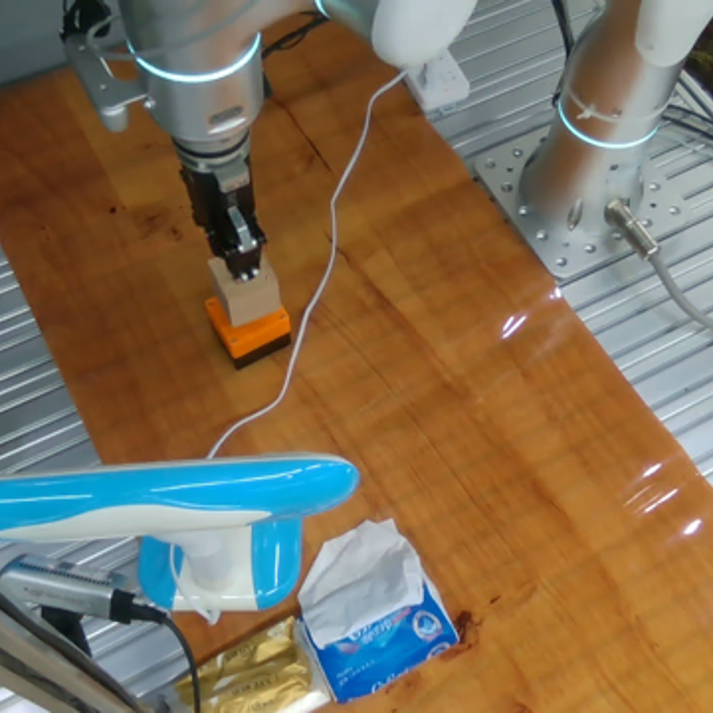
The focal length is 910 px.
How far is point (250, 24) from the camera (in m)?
0.675
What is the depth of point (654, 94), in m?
1.014
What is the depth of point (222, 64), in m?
0.676
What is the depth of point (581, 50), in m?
1.019
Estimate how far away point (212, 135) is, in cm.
73.7
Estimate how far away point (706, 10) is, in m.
0.925
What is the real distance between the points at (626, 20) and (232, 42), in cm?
45.9
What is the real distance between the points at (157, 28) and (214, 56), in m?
0.046
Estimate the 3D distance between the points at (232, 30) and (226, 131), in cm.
10.0
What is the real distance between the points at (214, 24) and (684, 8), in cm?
50.1
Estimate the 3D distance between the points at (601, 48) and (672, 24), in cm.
9.0
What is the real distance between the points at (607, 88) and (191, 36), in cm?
53.8
